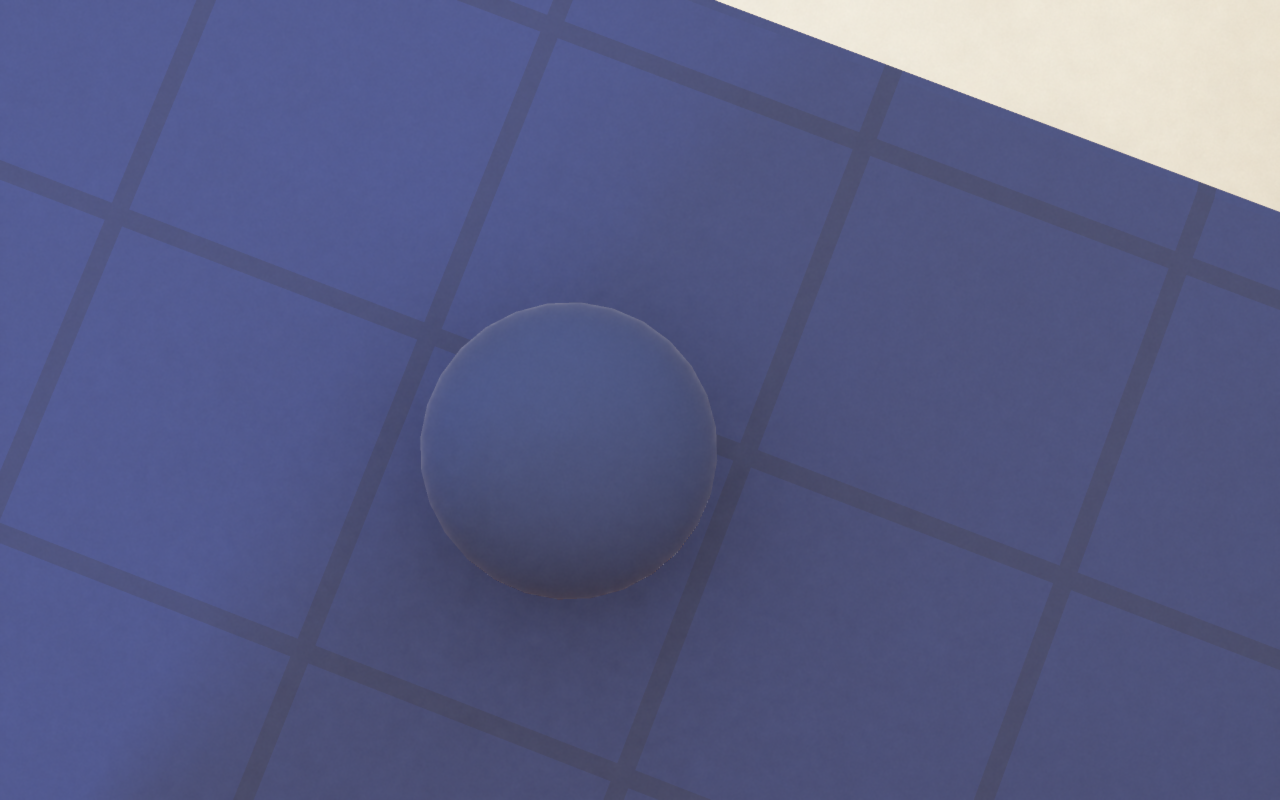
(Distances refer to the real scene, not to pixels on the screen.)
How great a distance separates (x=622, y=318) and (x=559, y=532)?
31 mm

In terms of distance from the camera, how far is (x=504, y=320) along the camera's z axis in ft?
1.174

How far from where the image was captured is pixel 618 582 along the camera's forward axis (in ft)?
1.165

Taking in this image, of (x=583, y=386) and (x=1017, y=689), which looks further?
(x=1017, y=689)

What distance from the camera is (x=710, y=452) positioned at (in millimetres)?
356

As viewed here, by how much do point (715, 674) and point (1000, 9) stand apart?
681mm

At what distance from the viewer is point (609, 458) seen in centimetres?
34.3

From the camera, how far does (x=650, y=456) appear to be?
0.346 meters

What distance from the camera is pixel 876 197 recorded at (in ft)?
1.270

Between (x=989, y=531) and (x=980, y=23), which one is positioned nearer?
(x=989, y=531)

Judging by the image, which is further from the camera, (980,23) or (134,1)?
(980,23)

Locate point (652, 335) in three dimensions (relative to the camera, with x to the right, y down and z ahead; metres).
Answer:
(0.002, -0.009, 0.357)

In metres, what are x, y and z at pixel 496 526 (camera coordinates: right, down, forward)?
(-0.018, 0.016, 0.348)

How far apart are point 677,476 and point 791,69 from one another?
72 millimetres

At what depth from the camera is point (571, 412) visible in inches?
13.52

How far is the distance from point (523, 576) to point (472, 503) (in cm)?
1.2

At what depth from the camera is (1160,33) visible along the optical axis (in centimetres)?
102.0
